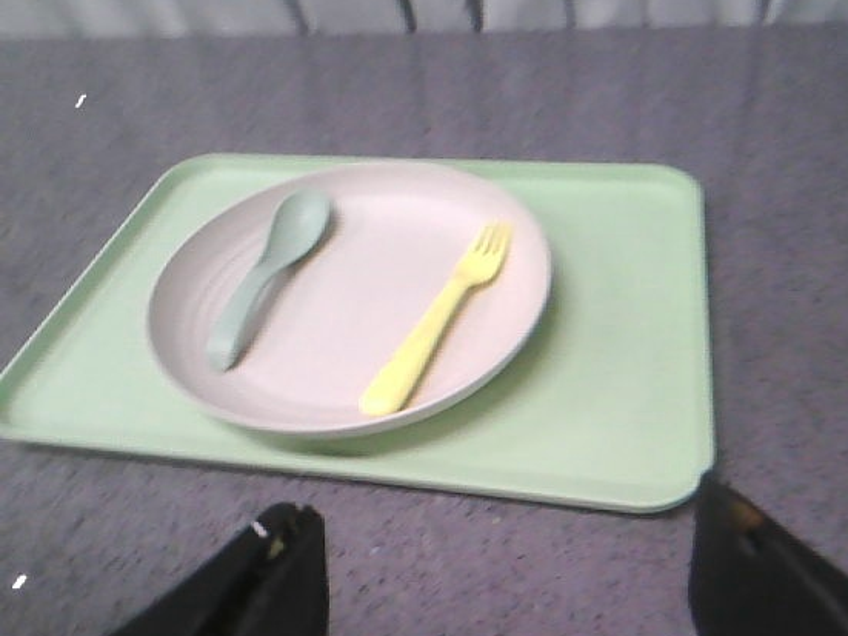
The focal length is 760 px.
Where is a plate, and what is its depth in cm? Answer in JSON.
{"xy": [408, 216], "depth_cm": 49.8}
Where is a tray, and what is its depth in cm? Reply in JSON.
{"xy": [596, 419], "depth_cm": 37.2}
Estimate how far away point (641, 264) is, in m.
0.448
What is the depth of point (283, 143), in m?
0.582
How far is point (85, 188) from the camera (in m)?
0.560
